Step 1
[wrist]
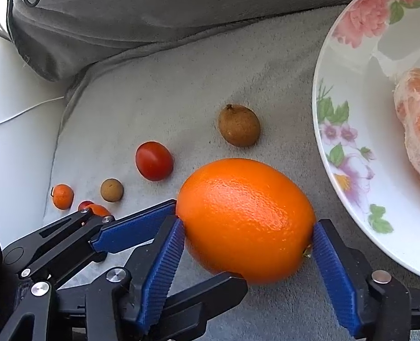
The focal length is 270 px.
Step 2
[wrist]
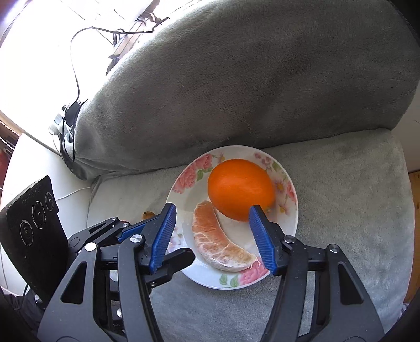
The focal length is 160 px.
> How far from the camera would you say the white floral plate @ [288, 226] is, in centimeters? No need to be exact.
14 centimetres
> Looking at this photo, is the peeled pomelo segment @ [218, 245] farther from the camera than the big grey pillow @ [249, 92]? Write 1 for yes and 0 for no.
1
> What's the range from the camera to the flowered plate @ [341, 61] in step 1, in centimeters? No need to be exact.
13 centimetres
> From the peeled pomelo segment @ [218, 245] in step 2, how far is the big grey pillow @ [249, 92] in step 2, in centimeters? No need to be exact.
17 centimetres
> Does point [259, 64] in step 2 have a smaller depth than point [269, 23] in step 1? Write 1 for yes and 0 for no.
1
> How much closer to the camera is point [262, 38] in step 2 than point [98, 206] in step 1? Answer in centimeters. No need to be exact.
19 centimetres
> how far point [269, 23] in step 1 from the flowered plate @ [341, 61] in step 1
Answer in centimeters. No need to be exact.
10 centimetres
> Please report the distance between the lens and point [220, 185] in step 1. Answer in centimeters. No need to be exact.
12 centimetres
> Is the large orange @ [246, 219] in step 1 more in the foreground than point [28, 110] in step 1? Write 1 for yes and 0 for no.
1
